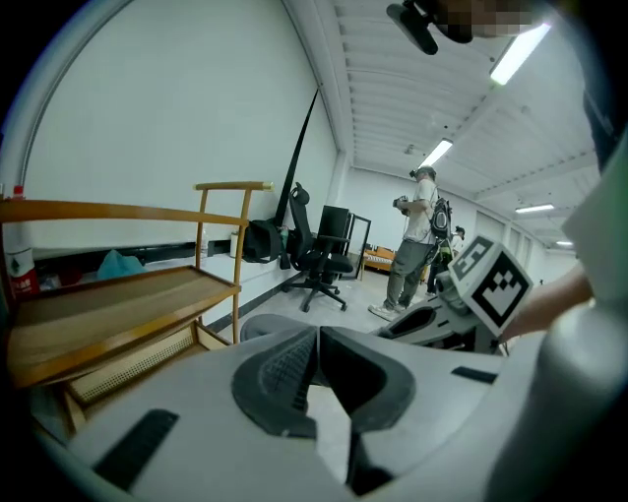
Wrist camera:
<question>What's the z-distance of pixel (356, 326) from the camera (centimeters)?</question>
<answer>The camera is 113.3 centimeters from pixel (356, 326).</answer>
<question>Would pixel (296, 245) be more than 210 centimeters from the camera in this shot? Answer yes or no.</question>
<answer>No.</answer>
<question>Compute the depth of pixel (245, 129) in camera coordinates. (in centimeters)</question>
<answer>Maybe 76.5 centimeters.</answer>
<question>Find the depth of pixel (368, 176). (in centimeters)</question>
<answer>It's roughly 380.6 centimeters from the lens.</answer>
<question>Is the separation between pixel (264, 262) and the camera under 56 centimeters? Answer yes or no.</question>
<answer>No.</answer>
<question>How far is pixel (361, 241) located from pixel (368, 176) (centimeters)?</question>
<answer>Around 249.0 centimeters.</answer>
